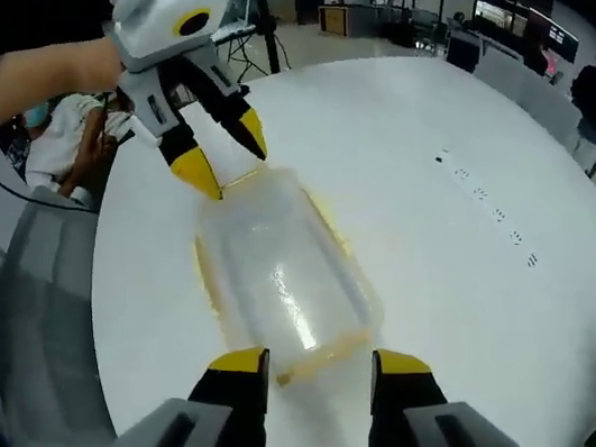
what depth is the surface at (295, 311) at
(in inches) Its depth is about 8.7 in.
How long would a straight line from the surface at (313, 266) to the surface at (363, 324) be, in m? Roughly 0.079 m.
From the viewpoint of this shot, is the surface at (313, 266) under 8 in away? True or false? false
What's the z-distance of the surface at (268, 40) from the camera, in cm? Roughly 68.6 cm.
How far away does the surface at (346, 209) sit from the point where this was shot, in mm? About 281 mm from the camera.
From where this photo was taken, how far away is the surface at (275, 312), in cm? 22.2 cm, roughly.
